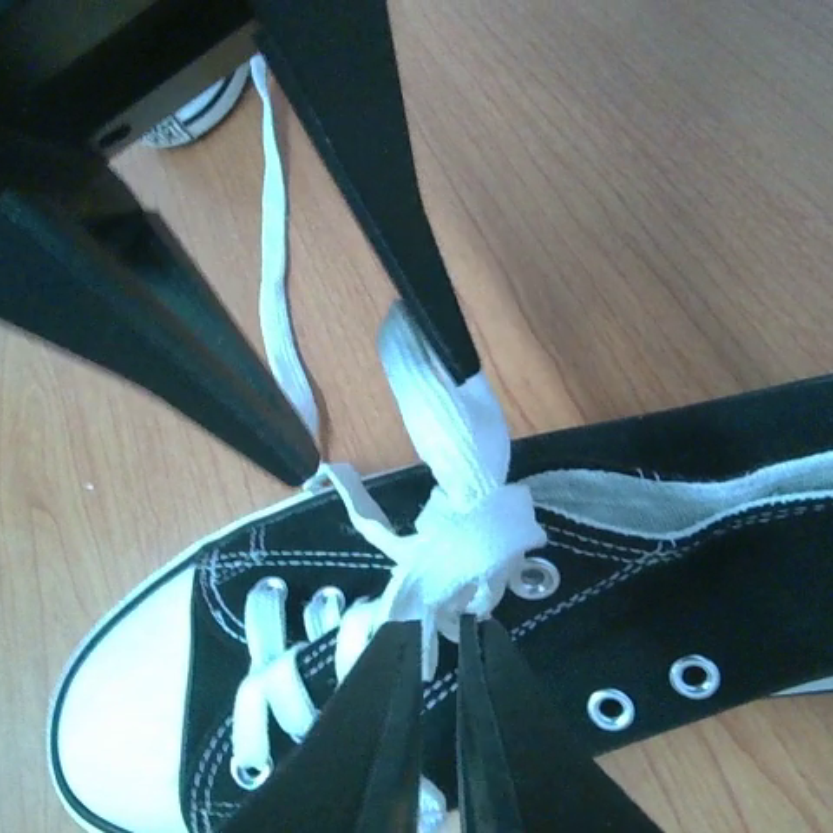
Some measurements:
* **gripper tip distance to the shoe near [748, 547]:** 7 cm
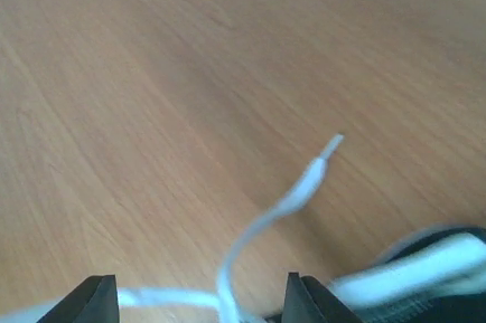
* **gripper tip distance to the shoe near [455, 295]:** 15 cm
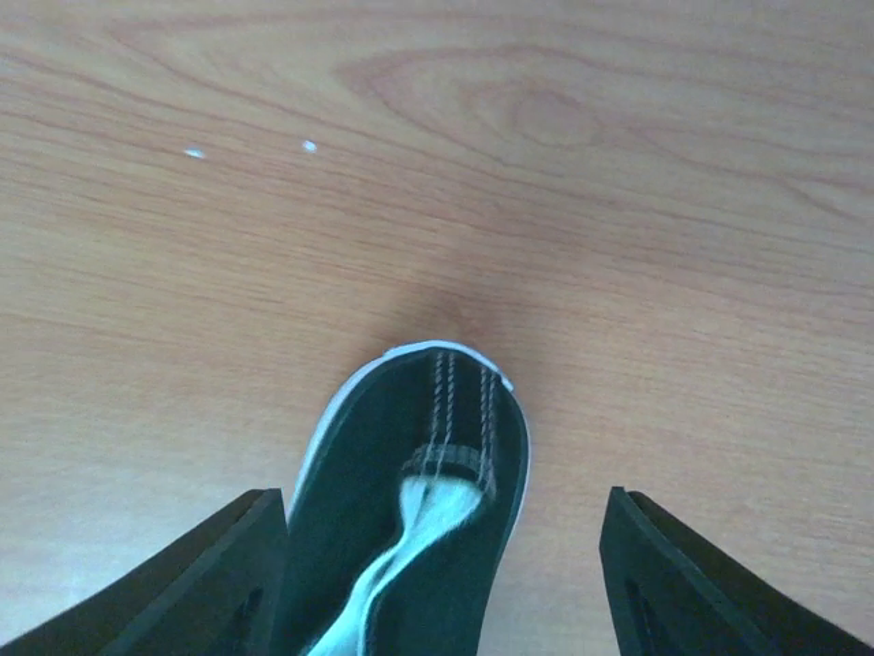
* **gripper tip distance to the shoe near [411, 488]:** 3 cm
